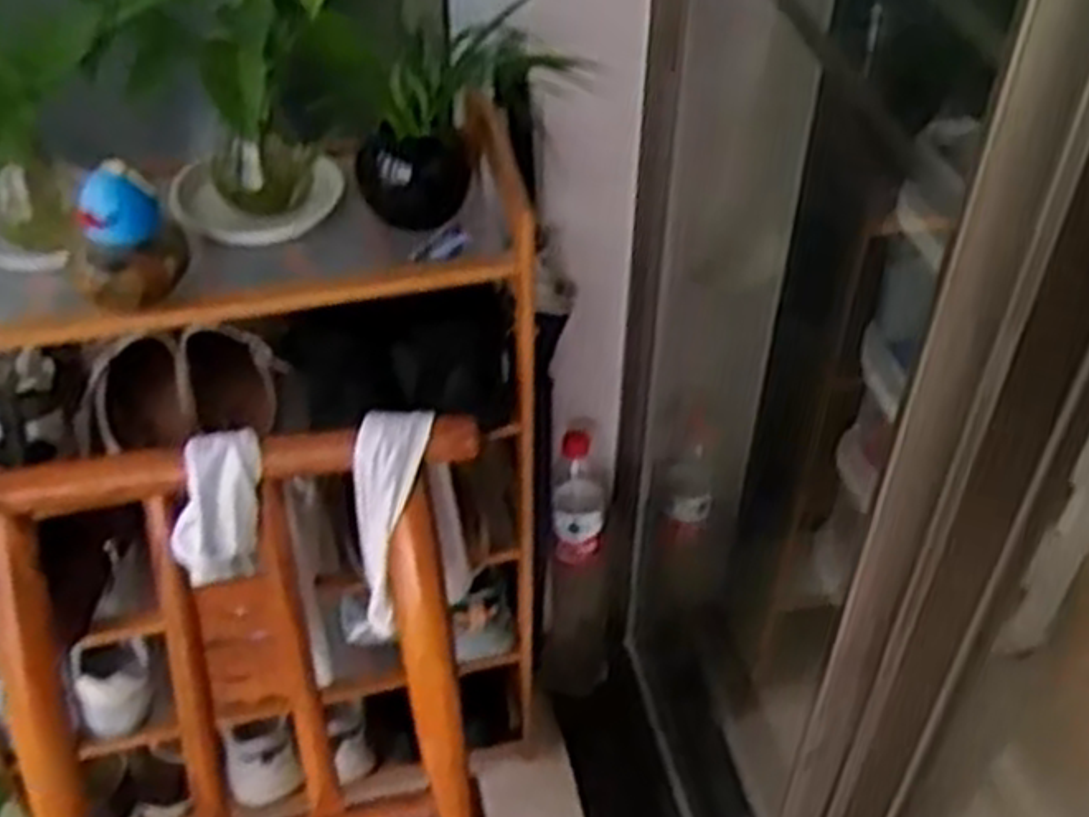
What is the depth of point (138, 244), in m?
0.938
